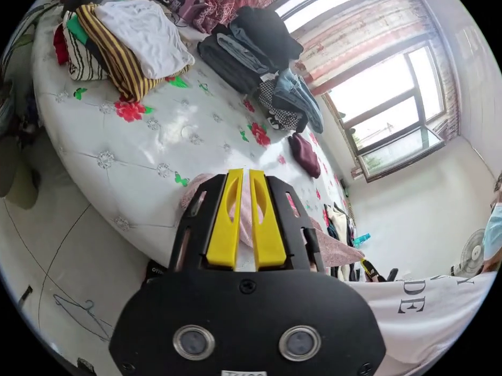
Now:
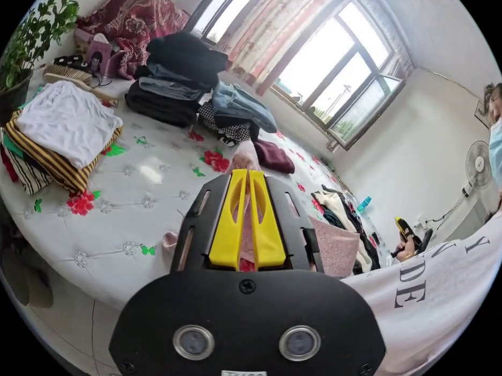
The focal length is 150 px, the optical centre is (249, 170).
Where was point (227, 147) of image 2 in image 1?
[271, 128]
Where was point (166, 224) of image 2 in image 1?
[205, 165]
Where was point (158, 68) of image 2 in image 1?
[240, 32]
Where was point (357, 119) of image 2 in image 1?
[386, 159]
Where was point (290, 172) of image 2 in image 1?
[314, 176]
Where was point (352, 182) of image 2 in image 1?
[359, 214]
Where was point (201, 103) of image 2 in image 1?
[263, 79]
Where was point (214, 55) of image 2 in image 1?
[291, 42]
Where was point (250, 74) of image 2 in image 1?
[309, 74]
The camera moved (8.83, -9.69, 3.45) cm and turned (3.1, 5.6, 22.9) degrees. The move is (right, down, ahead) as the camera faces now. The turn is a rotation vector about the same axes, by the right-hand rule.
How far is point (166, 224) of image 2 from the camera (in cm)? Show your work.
In image 1: (205, 165)
Lens distortion: too large to triangulate
Estimated depth ≈ 41.1 cm
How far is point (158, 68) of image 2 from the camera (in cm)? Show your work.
In image 1: (240, 32)
Lens distortion: too large to triangulate
Estimated depth ≈ 60.2 cm
